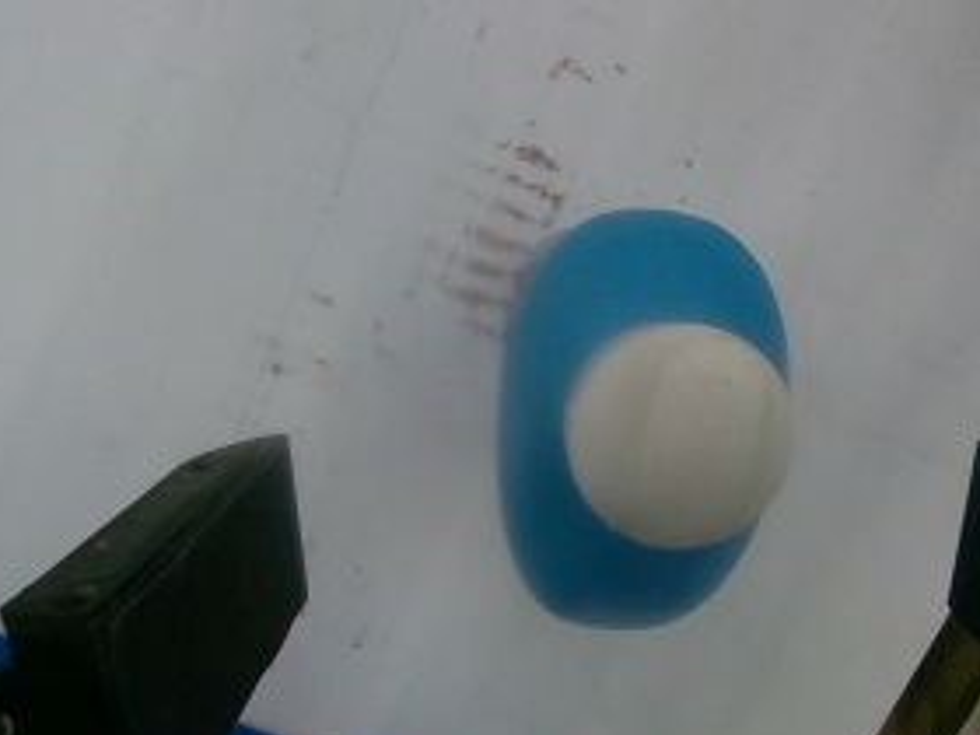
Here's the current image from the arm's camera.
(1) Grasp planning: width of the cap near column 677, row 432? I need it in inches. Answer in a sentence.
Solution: Width-wise, the cap near column 677, row 432 comes in at 1.2 in.
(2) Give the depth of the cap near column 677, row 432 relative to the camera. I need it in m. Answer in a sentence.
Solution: In this image, the depth of the cap near column 677, row 432 is roughly 0.100 m.
